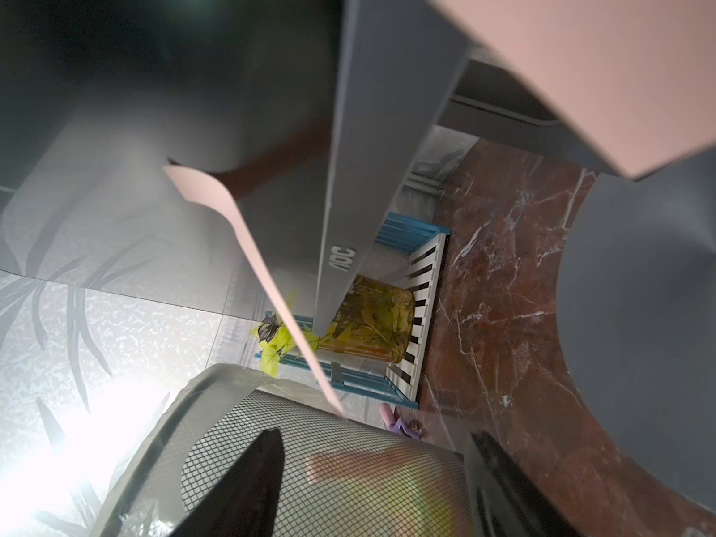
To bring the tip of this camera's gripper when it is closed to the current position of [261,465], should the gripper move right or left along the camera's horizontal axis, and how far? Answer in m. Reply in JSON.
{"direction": "left", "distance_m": 0.030}

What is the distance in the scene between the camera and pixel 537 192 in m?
0.302

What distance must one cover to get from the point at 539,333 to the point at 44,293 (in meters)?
0.912

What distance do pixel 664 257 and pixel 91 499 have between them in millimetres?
945

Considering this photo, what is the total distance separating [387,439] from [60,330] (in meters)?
0.746

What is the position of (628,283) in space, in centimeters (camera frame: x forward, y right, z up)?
(16.8, 15.8, -0.8)

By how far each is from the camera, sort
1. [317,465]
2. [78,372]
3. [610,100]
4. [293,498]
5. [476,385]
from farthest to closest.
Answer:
[78,372] → [476,385] → [317,465] → [293,498] → [610,100]

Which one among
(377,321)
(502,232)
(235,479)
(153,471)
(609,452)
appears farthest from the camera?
(377,321)

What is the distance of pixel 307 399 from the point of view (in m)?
0.312

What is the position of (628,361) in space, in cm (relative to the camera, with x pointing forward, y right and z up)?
(15.9, 14.9, -4.8)

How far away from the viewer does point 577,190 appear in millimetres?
244

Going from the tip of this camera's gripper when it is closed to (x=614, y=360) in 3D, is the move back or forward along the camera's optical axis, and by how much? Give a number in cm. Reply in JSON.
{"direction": "forward", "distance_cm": 7.2}

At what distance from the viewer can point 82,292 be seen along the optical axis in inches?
26.28

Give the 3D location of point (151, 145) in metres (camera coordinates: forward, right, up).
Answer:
(0.070, -0.046, 0.026)

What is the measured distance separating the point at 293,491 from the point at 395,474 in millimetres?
87

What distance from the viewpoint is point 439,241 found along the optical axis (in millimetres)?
537

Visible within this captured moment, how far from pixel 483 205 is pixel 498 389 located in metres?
0.242

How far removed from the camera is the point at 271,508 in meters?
0.087

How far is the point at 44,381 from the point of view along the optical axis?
0.642 m

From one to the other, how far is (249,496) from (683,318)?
0.195 m

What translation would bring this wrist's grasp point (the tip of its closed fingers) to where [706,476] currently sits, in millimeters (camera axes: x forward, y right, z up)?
(22, 139, -28)

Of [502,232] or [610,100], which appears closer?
[610,100]

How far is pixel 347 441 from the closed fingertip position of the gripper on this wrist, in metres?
0.197

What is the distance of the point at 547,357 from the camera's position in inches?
9.23

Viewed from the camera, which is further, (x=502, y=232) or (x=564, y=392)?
(x=502, y=232)

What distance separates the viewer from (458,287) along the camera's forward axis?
445 mm

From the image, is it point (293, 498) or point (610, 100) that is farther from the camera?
point (293, 498)
